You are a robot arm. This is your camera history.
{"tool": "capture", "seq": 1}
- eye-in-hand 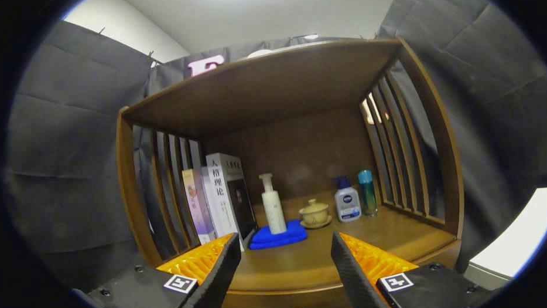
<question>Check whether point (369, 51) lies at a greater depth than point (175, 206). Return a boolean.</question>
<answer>False</answer>
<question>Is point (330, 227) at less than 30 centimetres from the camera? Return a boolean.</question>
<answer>False</answer>
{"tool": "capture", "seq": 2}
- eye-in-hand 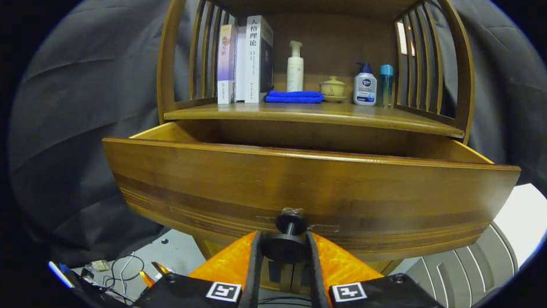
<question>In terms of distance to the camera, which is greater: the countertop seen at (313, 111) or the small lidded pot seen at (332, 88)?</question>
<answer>The small lidded pot.</answer>
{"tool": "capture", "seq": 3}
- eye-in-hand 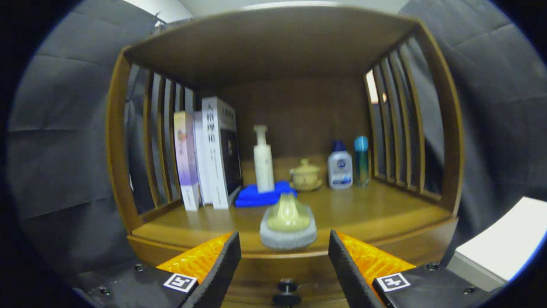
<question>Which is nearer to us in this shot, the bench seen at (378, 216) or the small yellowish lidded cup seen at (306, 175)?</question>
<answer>The bench.</answer>
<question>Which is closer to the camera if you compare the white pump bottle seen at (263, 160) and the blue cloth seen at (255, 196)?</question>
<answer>The blue cloth.</answer>
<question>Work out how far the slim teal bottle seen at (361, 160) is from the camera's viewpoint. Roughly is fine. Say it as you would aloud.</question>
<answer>Forty-five centimetres.</answer>
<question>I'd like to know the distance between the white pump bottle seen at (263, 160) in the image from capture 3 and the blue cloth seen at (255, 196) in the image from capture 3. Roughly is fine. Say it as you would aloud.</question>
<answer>Eleven centimetres.</answer>
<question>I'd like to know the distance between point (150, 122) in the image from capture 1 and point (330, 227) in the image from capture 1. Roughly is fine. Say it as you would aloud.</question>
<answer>Fifty-four centimetres.</answer>
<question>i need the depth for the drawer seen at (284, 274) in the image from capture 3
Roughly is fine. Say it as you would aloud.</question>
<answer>Nineteen centimetres.</answer>
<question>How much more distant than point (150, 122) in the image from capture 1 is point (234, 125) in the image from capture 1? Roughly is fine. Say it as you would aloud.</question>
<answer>Eighteen centimetres.</answer>
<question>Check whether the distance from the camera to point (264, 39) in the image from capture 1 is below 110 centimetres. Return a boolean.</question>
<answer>False</answer>
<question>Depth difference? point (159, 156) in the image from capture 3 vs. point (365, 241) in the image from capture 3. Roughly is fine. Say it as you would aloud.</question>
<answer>Eighteen centimetres.</answer>
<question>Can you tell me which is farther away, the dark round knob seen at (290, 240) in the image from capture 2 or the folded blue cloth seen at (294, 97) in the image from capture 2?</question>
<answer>The folded blue cloth.</answer>
